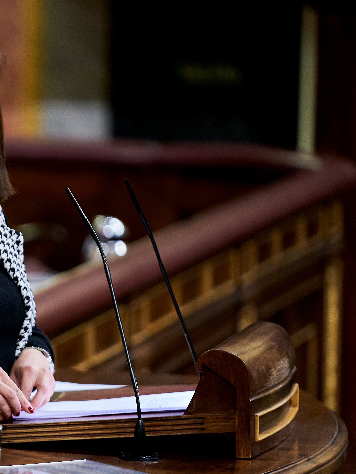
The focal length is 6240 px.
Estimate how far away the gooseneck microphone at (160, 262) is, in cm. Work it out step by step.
Opposite edges: (127, 180), (196, 359)
Physical size parallel to the image plane ≈ 29.4 cm
Size in pixels = √((196 − 127)² + (359 − 180)²) = 192 px
Distance = focal length × physical size ÷ size in pixels = 6240 × 29.4 ÷ 192 = 955.5 cm
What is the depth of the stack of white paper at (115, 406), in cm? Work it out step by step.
Opposite edges: (20, 414), (190, 400)
Physical size parallel to the image plane ≈ 25.9 cm
Size in pixels = √((190 − 20)² + (414 − 400)²) = 171 px
Distance = focal length × physical size ÷ size in pixels = 6240 × 25.9 ÷ 171 = 945.1 cm
